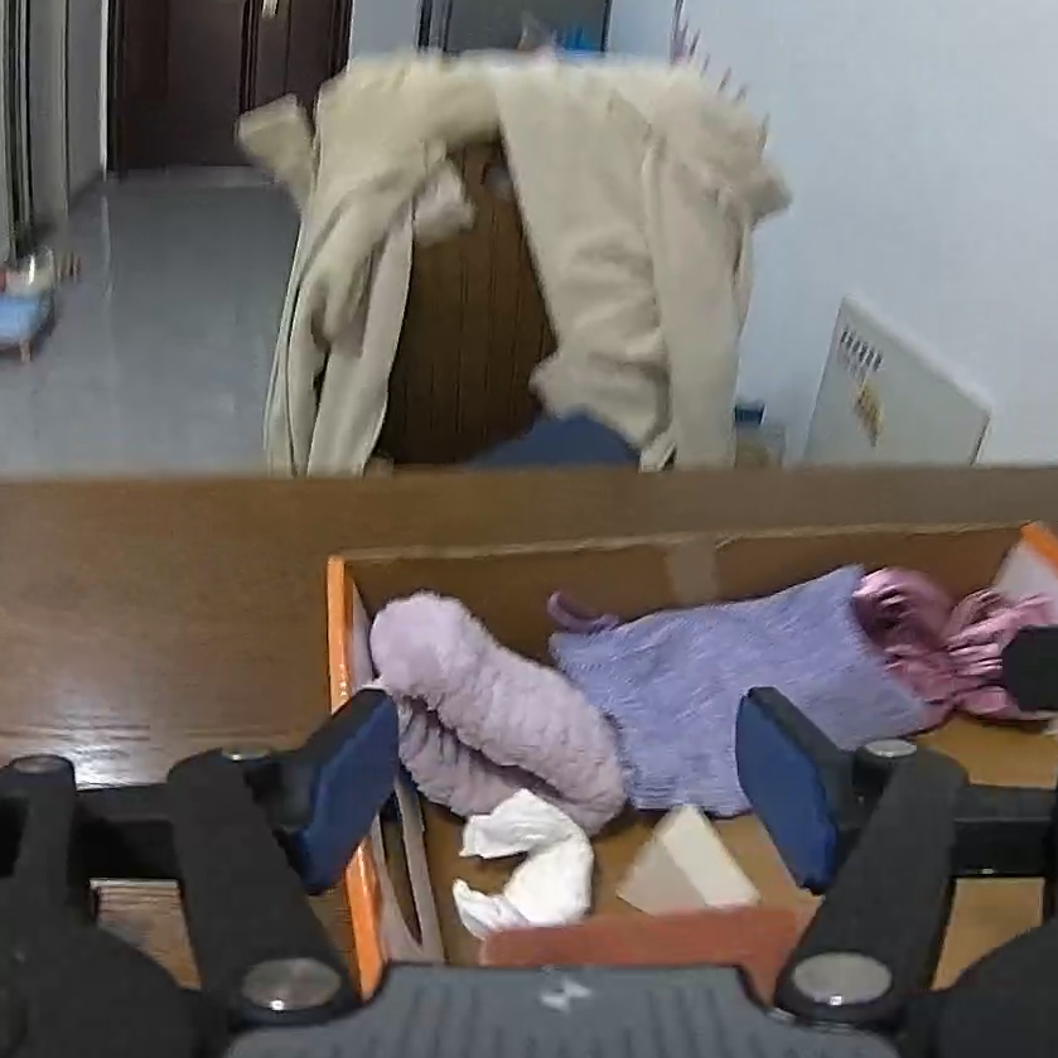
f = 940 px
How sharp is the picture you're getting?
It is somewhat soft, with blur in places such as the garment in the background.

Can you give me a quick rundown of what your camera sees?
An open box with orange edges sits on a brown wooden table, holding soft lilac and purple items, shiny pink fabric, a crumpled white piece and a pale wedge. Beyond the table, a beige garment is draped over a wooden chair. Further back there is a shiny floor, a dark door and a pale wall.

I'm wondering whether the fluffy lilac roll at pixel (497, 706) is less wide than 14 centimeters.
yes

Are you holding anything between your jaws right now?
No, the jaws are open and empty.

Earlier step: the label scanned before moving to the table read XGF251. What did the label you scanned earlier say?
XGF251

